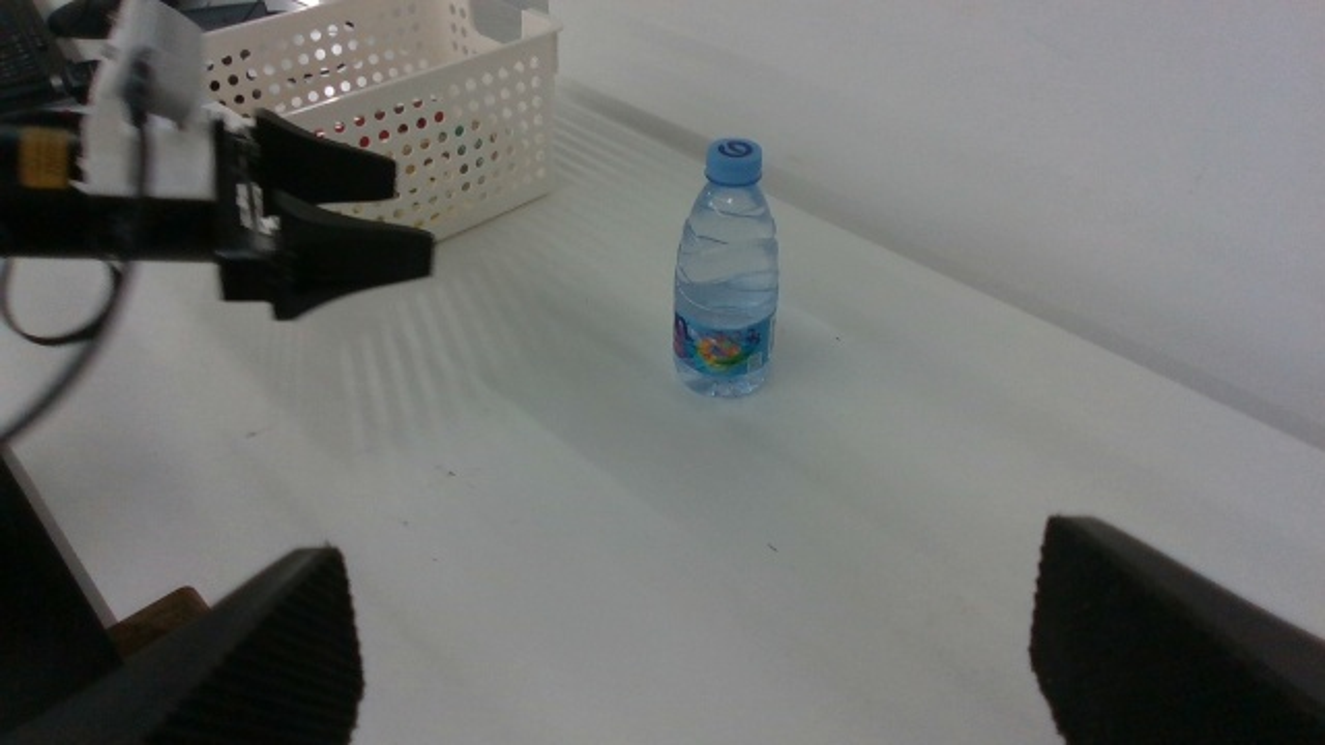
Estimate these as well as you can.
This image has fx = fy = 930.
Length of the bottle (longest side)? Use mm.
164
How much jaw opening does the bottle require? Use mm.
63
How far is the dustbin from me, looking through this camera? Use mm.
702
